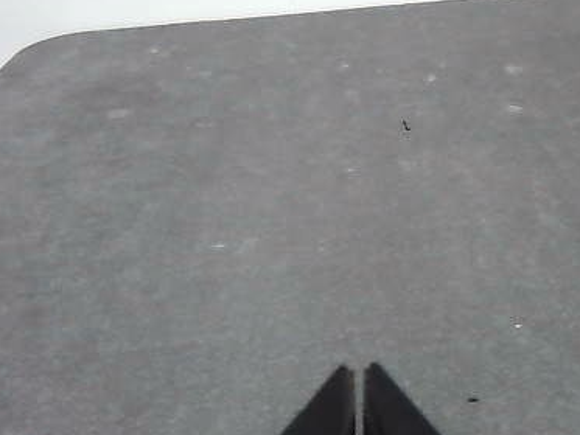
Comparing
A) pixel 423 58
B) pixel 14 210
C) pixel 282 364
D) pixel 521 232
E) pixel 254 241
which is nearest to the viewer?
pixel 282 364

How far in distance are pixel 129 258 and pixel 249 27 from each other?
0.379m

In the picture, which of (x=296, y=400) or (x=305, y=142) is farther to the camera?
(x=305, y=142)

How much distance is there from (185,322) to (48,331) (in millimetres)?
63

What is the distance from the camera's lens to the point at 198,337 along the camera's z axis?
32.1cm

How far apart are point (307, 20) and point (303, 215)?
35.5 centimetres

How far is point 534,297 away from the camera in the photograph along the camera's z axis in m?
0.313

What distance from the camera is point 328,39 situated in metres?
0.644

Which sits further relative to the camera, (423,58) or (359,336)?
(423,58)

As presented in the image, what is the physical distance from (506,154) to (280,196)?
0.142 metres

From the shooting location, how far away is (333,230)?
0.379 meters

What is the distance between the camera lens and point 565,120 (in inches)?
17.99

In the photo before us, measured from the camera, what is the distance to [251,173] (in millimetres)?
445

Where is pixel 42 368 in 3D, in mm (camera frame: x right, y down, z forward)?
(-105, 65, 317)

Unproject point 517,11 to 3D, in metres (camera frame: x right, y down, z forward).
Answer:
(0.215, -0.196, 0.655)

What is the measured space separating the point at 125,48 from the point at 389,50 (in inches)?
9.79

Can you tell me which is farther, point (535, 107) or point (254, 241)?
point (535, 107)

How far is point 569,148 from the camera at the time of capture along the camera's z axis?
0.424 m

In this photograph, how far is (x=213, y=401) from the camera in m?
0.287

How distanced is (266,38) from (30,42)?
0.799 ft

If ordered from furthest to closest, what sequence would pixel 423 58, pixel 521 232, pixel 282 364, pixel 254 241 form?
pixel 423 58 → pixel 254 241 → pixel 521 232 → pixel 282 364

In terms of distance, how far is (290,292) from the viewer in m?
0.339

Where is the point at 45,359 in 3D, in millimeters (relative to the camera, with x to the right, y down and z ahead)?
(-106, 62, 322)
